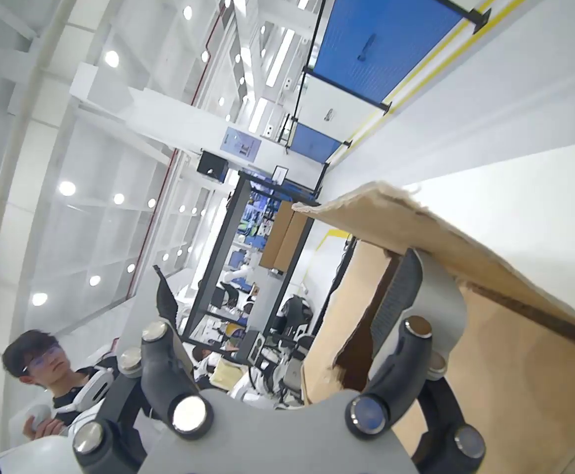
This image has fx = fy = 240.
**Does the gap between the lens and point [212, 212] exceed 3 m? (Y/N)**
Y.

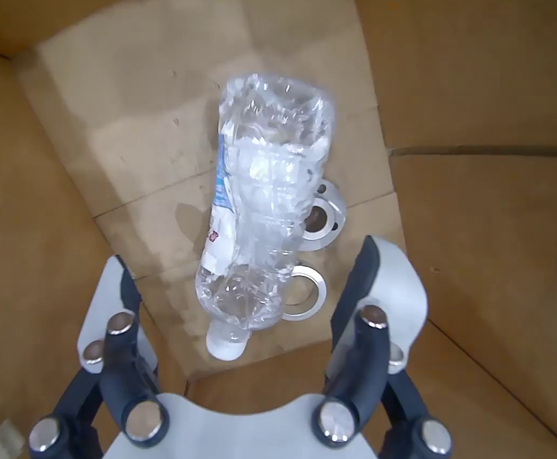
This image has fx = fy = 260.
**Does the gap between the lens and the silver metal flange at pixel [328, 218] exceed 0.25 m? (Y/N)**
N.

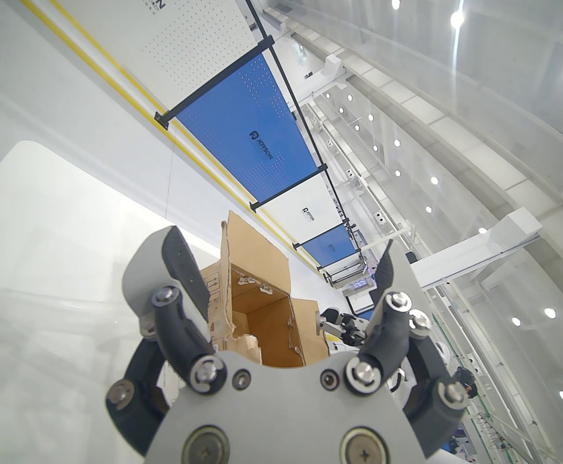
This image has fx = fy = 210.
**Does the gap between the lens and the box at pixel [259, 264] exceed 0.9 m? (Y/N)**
N.

